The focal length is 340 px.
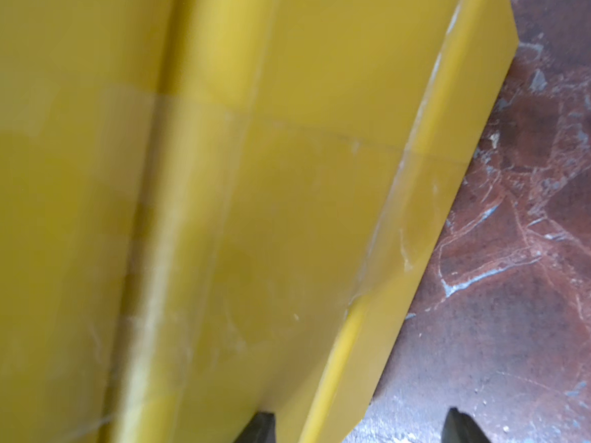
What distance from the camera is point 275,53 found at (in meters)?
0.060

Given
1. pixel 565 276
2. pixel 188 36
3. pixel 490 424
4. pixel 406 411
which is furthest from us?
pixel 406 411

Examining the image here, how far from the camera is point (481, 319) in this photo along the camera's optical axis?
159 mm

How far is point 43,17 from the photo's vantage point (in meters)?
0.046

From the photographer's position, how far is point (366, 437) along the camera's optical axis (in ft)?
0.674

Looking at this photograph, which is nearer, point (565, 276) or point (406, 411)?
point (565, 276)

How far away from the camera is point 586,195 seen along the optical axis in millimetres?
129

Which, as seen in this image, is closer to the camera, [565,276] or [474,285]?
[565,276]

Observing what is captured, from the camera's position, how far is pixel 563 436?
13.5 cm

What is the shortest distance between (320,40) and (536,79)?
13.3 centimetres

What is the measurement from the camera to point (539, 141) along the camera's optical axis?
141 mm

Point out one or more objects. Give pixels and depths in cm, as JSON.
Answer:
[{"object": "yellow wall", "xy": [94, 190], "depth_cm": 5.5}]

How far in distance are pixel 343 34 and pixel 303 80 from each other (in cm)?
1.3

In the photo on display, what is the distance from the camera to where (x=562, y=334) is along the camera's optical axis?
0.135m

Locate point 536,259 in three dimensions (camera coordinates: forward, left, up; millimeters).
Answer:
(142, -113, -17)

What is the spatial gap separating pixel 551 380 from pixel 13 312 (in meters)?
0.186

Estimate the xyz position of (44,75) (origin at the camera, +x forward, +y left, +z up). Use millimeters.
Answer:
(48, 29, 16)
